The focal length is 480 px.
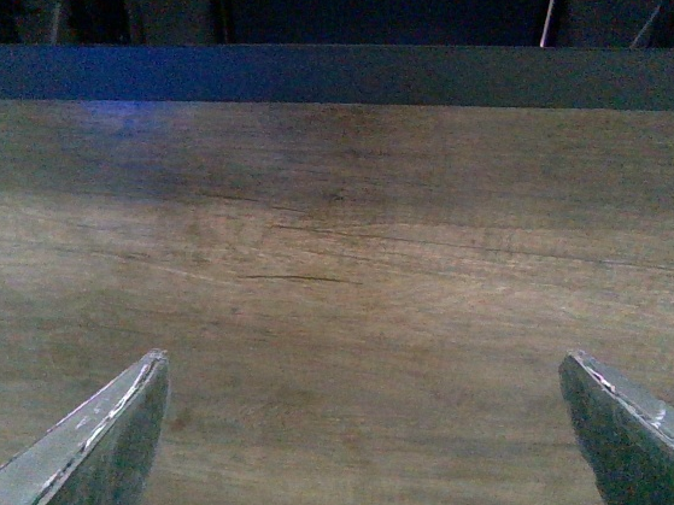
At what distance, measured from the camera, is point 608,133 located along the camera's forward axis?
27.1cm

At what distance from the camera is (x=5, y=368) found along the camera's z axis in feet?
1.32

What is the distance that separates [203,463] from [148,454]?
0.41 m

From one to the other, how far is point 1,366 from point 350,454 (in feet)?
1.03

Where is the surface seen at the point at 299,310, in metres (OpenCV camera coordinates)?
(-0.027, 0.042, 0.349)

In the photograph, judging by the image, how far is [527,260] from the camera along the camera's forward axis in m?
0.31

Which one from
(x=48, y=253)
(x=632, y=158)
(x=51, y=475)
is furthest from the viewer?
(x=48, y=253)

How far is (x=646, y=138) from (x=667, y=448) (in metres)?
0.25

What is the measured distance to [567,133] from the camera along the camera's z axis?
0.27 meters

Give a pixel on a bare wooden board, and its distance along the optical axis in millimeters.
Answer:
(323, 268), 330 millimeters

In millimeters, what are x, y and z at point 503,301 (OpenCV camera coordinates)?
(113, 34, 330)

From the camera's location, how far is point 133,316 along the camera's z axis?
365 millimetres

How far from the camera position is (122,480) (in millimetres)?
80

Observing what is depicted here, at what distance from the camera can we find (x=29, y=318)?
0.37m

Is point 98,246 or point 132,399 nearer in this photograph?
point 132,399

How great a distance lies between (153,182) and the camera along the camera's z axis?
0.31m

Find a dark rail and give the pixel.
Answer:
[323, 76]

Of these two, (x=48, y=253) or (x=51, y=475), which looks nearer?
(x=51, y=475)

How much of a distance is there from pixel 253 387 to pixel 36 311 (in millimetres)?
182
